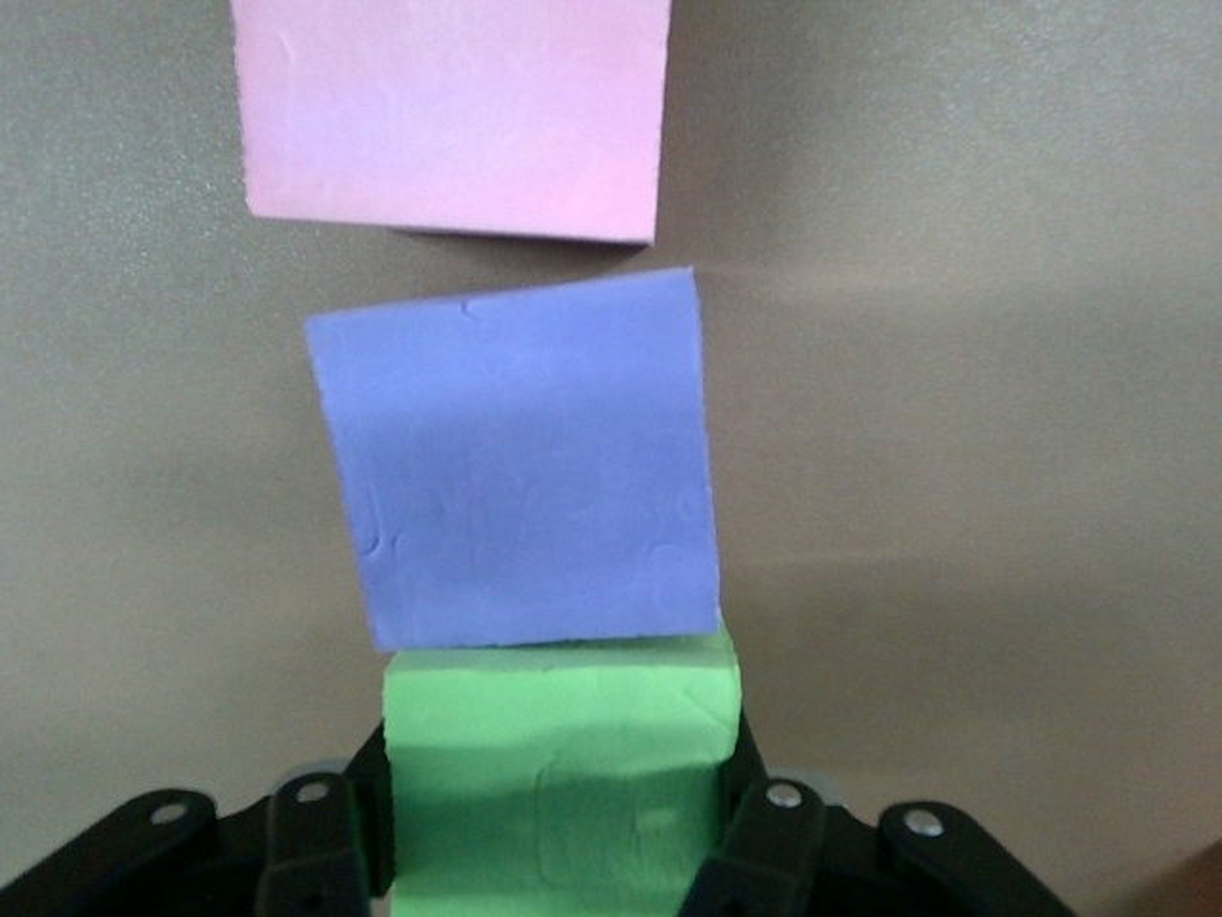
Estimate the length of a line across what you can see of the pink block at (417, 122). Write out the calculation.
Actual span: about 5.8 cm
Opposite edges: (241, 122), (661, 122)
Span in pixels = 661 - 241 = 420 px
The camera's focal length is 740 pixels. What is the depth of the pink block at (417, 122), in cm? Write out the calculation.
Depth = focal length * actual span / span in pixels = 740 * 5.8 / 420 = 10.2 cm
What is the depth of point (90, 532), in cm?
18.6
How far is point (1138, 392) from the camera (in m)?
0.17
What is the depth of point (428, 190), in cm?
10.4
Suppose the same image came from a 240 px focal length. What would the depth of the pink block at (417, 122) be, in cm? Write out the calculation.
Depth = focal length * actual span / span in pixels = 240 * 5.8 / 420 = 3.3 cm
